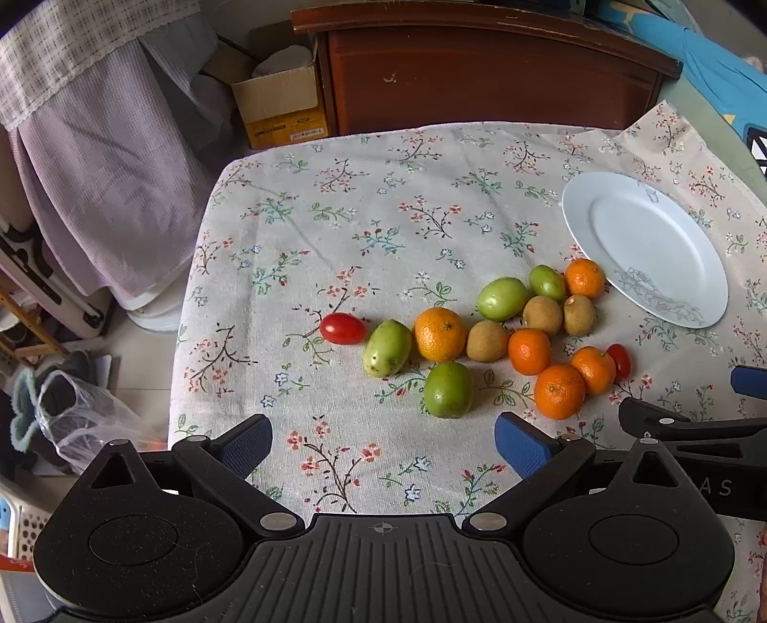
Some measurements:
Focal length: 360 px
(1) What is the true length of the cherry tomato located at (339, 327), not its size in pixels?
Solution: 3.0 centimetres
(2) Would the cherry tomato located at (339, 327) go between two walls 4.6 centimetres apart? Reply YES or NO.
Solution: YES
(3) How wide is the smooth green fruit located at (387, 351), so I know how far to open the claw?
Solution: 2.5 centimetres
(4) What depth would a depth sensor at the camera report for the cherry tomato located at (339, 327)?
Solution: 22.5 centimetres
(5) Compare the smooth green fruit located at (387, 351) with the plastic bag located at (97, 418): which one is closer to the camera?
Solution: the smooth green fruit
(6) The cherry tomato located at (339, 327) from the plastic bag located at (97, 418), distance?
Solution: 44.3 centimetres
